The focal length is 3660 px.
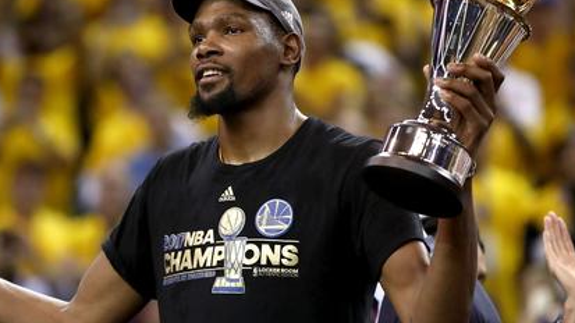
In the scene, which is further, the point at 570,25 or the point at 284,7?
the point at 570,25

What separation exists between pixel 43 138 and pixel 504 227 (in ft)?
11.1

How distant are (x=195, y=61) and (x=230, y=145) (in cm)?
24

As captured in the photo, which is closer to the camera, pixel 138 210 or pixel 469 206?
pixel 469 206

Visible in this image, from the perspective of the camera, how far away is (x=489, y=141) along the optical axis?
829 inches

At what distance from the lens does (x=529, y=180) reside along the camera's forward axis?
20.9 metres

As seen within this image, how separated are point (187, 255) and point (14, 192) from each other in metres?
12.1

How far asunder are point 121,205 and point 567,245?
9.89 meters

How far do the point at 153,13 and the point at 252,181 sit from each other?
52.5ft

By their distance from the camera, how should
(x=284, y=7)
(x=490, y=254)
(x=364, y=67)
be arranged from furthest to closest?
(x=364, y=67), (x=490, y=254), (x=284, y=7)

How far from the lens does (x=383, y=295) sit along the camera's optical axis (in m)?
10.4

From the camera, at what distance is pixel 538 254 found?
1797cm

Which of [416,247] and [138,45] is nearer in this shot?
[416,247]

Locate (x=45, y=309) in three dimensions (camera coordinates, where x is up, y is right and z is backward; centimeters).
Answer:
(-37, -60, -905)

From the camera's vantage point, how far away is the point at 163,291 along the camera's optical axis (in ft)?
28.1

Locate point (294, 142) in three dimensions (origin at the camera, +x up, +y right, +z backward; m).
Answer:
(0.04, 0.02, -8.49)

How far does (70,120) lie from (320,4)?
1.93 m

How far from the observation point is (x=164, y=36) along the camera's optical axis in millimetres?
23761

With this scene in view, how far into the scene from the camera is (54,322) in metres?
9.02

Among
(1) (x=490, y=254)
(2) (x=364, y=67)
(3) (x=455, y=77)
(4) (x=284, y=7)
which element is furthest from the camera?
(2) (x=364, y=67)

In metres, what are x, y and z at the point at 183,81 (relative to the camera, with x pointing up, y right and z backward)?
(0.51, -0.66, -23.15)

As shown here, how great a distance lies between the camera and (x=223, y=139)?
868 cm

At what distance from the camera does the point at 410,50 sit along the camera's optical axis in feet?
77.5
